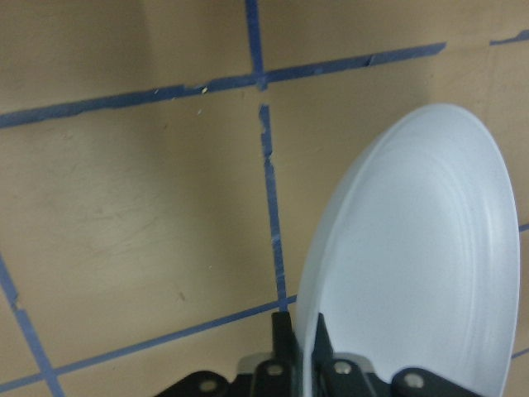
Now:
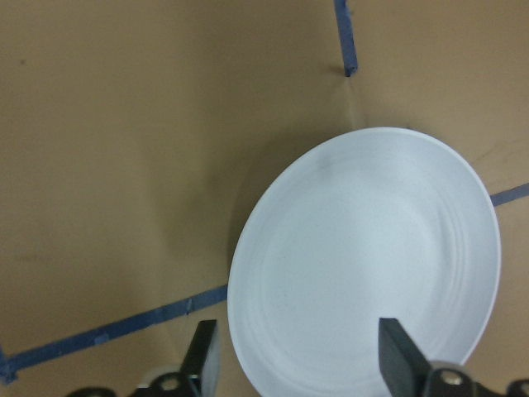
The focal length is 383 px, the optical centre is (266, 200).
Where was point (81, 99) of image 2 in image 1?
out of view
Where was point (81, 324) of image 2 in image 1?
[308, 59]
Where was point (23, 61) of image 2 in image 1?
out of view
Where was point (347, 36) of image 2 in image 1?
out of view
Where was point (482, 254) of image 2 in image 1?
out of view
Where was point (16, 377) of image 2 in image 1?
[266, 88]
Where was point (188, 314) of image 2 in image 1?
[368, 68]
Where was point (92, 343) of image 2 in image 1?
[312, 75]
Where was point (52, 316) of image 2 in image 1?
[294, 49]
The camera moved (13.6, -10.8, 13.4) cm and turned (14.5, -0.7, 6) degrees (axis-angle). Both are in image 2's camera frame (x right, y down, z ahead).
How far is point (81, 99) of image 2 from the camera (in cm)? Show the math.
Match in image 1: out of view, so can't triangulate
Depth ≈ 20.0 cm
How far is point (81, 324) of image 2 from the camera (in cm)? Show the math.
Match in image 1: (308, 59)
Lens distortion: small
With the camera's turn undone = (308, 59) rotated by (-14.5, 0.7, -6) degrees = (301, 158)
Parallax in x = 301 - 81 = 220 px
Pixels from centre = 301 - 266 = 35 px
Depth = (focal length * move right - pixels from centre * move ahead) / parallax = (383 * 13.6 - 35 * 13.4) / 220 = (5208.8 - 469) / 220 = 4739.8 / 220 = 21.5 cm
